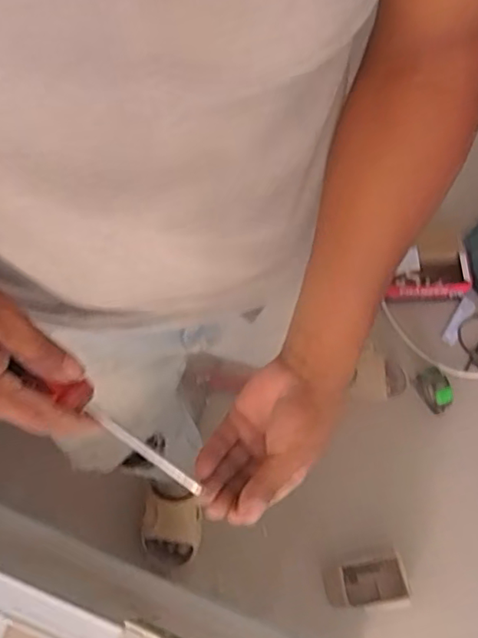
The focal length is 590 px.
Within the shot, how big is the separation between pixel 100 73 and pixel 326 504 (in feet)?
3.343

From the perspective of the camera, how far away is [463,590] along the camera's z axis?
105.3 cm

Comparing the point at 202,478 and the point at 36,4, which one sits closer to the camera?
the point at 36,4

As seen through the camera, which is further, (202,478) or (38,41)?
(202,478)

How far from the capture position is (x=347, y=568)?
106.8 cm

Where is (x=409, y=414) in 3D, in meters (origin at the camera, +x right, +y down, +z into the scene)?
(0.381, 0.217, 1.240)

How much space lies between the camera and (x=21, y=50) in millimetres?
241

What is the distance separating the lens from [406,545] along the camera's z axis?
3.600 feet

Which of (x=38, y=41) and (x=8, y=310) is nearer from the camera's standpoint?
(x=38, y=41)

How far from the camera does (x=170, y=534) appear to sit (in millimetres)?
1086

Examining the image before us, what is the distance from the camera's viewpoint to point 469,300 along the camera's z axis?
1.345 m

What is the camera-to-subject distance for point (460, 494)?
1.152 metres

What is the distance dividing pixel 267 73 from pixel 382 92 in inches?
6.28

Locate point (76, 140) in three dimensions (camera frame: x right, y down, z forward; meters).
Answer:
(-0.065, -0.073, 0.282)

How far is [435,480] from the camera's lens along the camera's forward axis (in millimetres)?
1170

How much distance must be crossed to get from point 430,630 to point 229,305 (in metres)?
0.882

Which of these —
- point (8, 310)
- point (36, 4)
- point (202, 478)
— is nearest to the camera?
point (36, 4)

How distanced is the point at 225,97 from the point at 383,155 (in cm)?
16.7

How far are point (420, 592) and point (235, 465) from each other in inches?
31.96

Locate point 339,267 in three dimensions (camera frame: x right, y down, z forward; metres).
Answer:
(0.076, -0.035, 0.431)

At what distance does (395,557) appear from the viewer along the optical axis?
106.0cm

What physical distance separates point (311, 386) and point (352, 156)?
16.5cm

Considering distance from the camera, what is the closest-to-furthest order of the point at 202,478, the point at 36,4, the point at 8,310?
1. the point at 36,4
2. the point at 8,310
3. the point at 202,478
